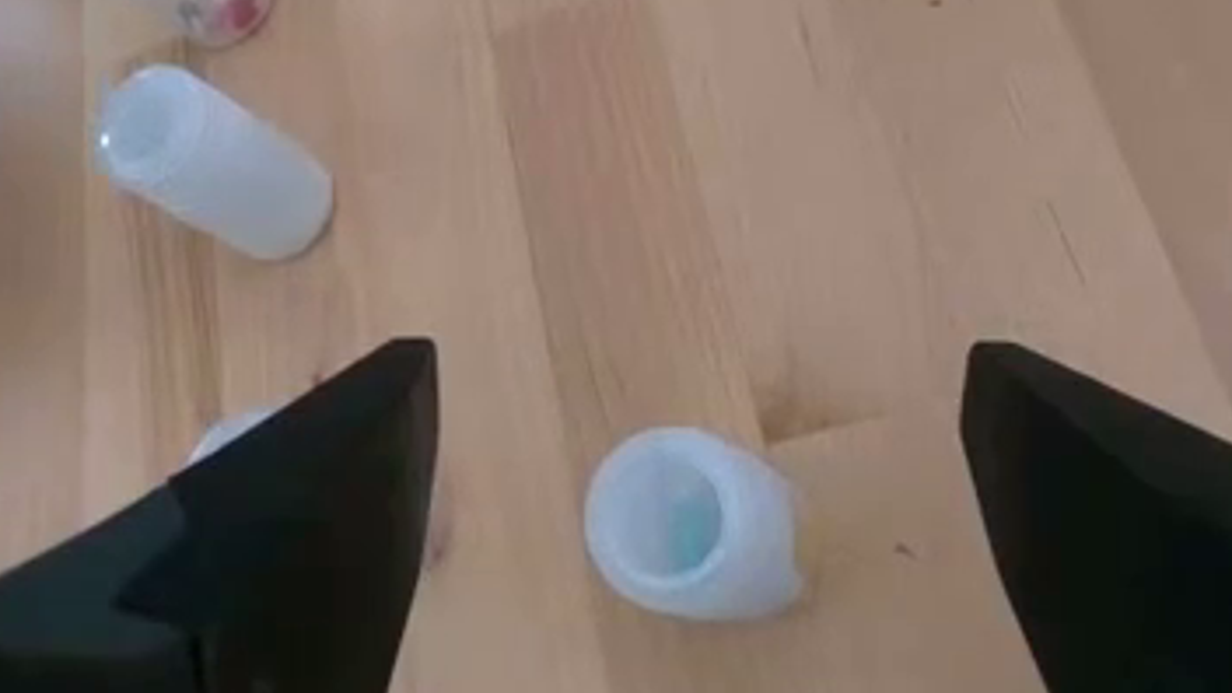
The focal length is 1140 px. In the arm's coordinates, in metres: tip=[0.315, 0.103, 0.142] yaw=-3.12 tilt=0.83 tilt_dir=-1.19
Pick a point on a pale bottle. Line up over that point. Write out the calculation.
Pale bottle: at (691, 523)
Where the gripper would land: (922, 543)
Error right in the picture ≈ -0.033 m
Error up in the picture ≈ -0.001 m
Picture right, in the arm's axes = (cos(yaw), sin(yaw)) = (cos(-3.12), sin(-3.12)) = (-1.000, -0.022)
Picture up, in the arm's axes = (-sin(yaw), cos(yaw)) = (0.022, -1.000)
Move = error right · picture right + error up · picture up = -0.033 · (-1.000, -0.022) + (-0.001) · (0.022, -1.000) = (0.033, 0.002) m
Target = tip + move = (0.315, 0.103) + (0.033, 0.002) = (0.348, 0.105) m
Length of the move = √(0.033² + 0.002²) = 0.033 m
Lined up to begin with (within 0.02 m)? 0.033 ≥ 0.02, so no
